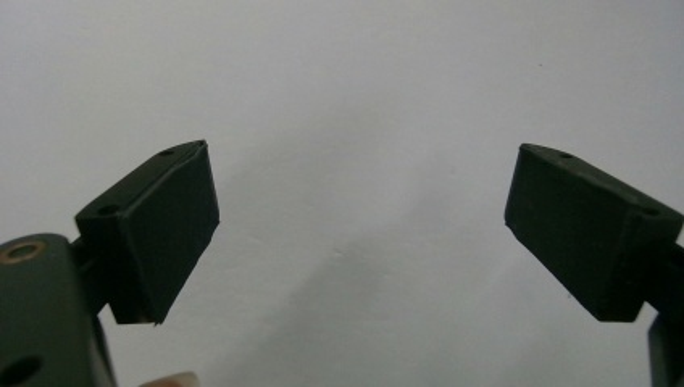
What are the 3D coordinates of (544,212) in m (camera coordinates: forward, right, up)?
(0.083, 0.048, -0.004)

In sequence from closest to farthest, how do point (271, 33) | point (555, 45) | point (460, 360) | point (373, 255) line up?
point (460, 360), point (373, 255), point (555, 45), point (271, 33)

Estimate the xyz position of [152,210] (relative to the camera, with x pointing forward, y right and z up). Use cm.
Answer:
(7.0, -3.8, -0.3)

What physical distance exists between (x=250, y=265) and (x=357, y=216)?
51 mm

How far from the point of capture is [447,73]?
0.625 feet

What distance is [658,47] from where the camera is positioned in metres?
0.18

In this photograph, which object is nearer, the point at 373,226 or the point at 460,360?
the point at 460,360

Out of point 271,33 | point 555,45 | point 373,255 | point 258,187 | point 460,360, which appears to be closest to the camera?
point 460,360

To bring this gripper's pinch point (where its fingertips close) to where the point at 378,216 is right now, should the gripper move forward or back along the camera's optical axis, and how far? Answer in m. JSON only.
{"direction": "forward", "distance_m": 0.049}

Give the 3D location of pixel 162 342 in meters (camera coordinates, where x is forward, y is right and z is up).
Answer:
(0.141, -0.073, -0.060)

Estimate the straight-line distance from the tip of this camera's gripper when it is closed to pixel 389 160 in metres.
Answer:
0.07

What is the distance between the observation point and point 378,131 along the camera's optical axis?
7.00 inches

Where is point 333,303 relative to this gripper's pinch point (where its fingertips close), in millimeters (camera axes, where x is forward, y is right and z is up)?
(34, -8, -49)

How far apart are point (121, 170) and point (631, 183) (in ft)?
0.80

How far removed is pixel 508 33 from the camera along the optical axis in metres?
0.20

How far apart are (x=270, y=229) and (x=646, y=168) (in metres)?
0.17

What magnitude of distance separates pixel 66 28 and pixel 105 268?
268 millimetres

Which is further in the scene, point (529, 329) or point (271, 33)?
point (271, 33)

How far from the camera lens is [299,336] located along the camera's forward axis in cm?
13.7

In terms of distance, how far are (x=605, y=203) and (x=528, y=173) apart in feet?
0.07

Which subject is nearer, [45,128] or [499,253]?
[499,253]

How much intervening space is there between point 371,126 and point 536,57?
0.10m

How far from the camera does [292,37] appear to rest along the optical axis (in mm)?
216

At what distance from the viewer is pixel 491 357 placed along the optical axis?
0.417 feet

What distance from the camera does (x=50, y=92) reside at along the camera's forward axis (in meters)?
0.22

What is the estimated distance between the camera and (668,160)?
156 millimetres

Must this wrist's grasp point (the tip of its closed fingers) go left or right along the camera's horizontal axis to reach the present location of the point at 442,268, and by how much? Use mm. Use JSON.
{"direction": "right", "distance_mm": 37}
